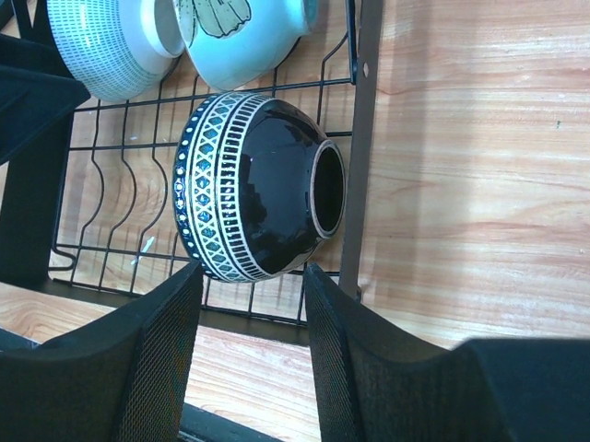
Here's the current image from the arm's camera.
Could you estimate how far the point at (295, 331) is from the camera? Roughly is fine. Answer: 27 cm
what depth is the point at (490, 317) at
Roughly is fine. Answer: 24 cm
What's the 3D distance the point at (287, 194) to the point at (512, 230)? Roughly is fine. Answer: 14 cm
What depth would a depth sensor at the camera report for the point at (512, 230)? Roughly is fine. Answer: 24 cm
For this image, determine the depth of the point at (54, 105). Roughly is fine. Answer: 24 cm
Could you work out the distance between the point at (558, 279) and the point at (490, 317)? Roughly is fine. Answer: 4 cm
